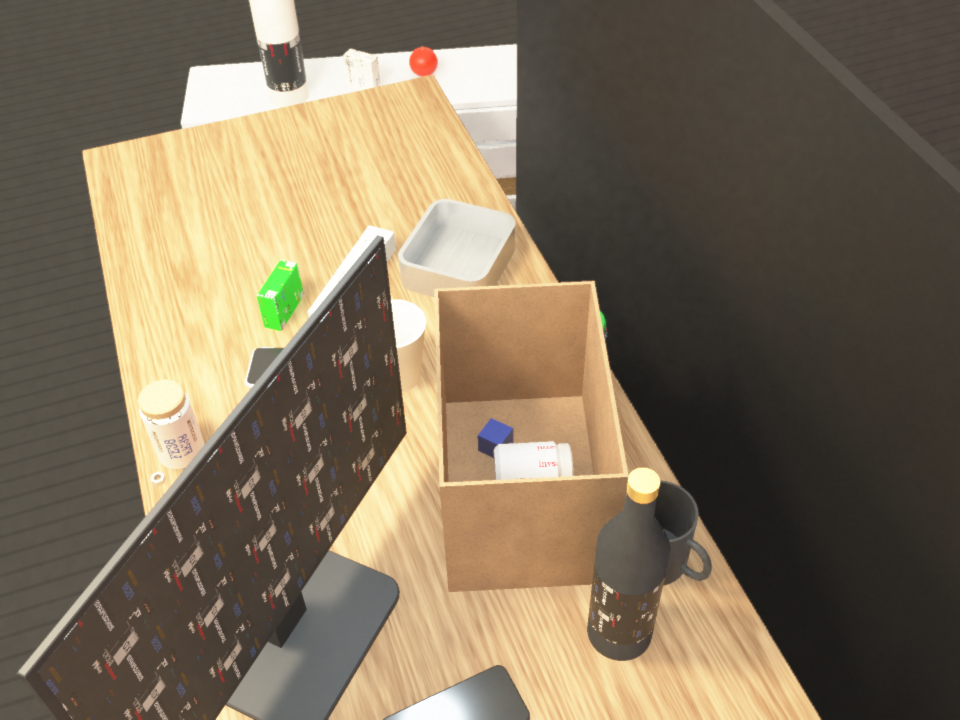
what depth is the monitor at (250, 544) at
[m] Roughly is fine.
Answer:
1.0 meters
How far away does the bottle at (629, 573) sit from the point where this was shot (m)? Roughly is fine.
Answer:
1.1 meters
Which is more close to camera, the bin at (456, 248) or the jar at (170, 423)?
Answer:
The jar
Of the two, the spot at pixel (247, 243) and the spot at pixel (862, 594), which one is farther back?
Answer:
The spot at pixel (247, 243)
quick q: the spot at pixel (563, 341) under 0.7 meters from the cam? Answer yes or no.
Answer:
No
How far away from the viewer does the spot at pixel (602, 367) sit (m)? Roughly is fine.
Answer:
1.2 meters
If you stretched a string from the spot at pixel (571, 710) straight to the monitor at (250, 544), how long would it be (m)? Roughly is fine.
Answer:
0.4 meters
Let me know the depth of the spot at pixel (667, 527). [m] Roughly is fine.
Answer:
1.3 meters
